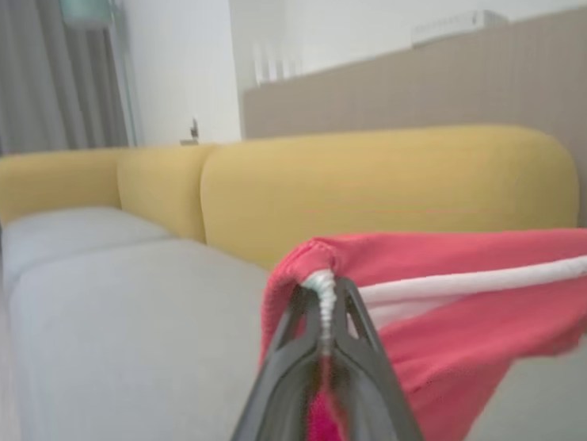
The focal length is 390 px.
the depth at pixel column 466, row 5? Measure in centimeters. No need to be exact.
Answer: Roughly 113 cm
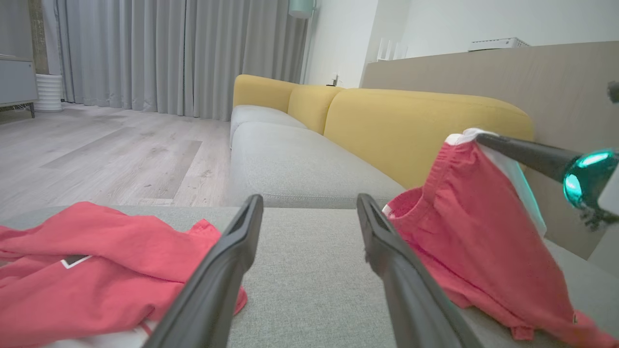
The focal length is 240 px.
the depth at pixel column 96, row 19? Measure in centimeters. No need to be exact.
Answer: Roughly 256 cm
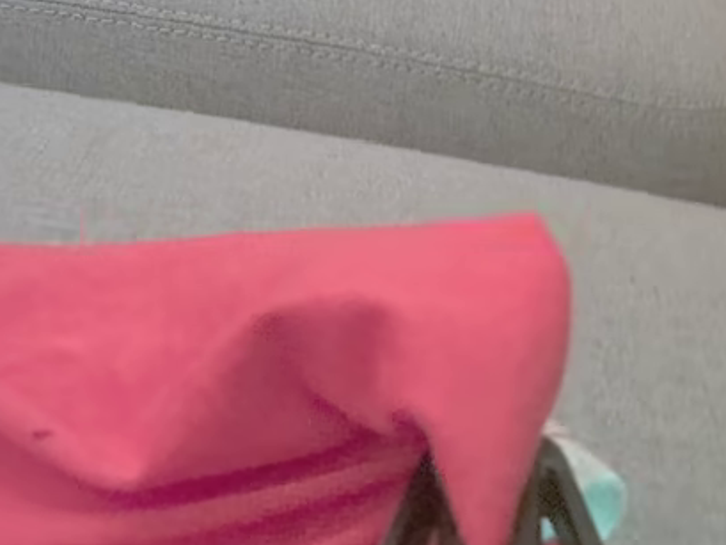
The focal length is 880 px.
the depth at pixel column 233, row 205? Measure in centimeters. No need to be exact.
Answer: Roughly 28 cm
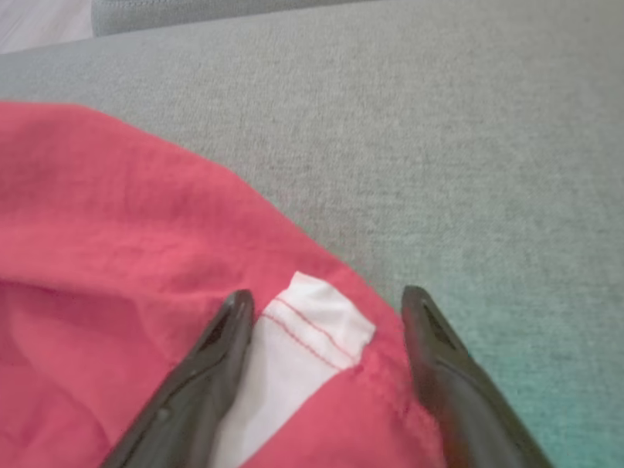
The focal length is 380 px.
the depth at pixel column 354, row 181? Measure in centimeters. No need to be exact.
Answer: Roughly 16 cm
